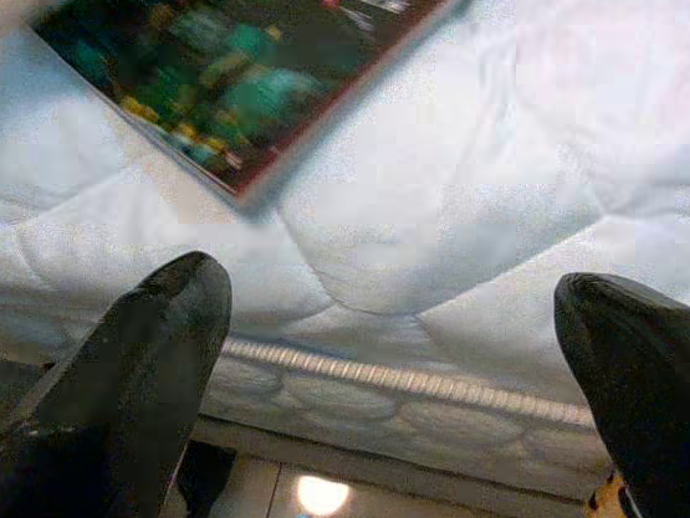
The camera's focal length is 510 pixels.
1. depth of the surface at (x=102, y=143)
225mm
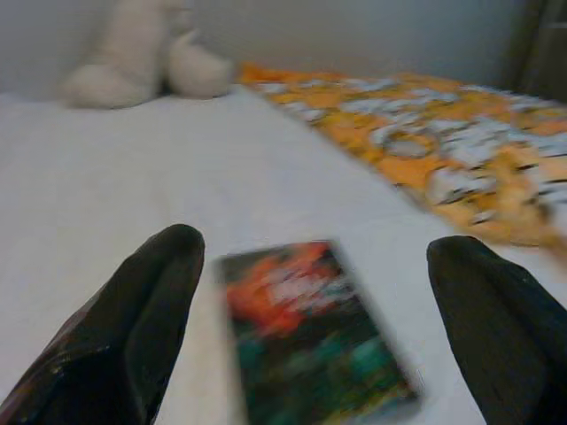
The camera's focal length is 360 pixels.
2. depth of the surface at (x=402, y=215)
520mm
